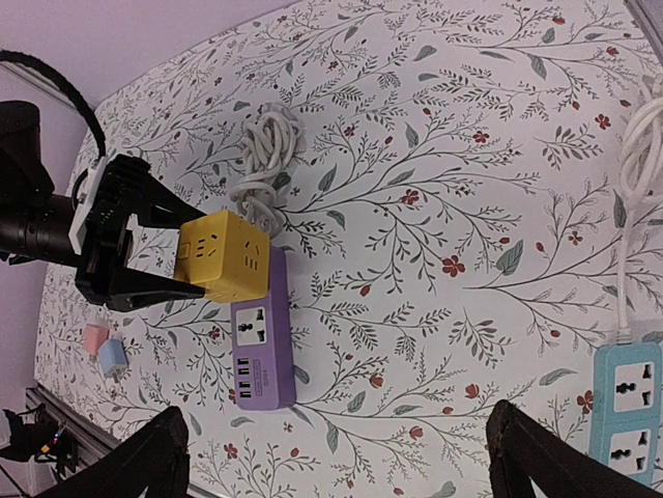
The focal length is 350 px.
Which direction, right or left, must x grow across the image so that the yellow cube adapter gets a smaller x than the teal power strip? Right.
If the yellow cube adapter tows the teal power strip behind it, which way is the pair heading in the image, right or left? Left.
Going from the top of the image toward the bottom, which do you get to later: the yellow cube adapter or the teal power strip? The teal power strip.
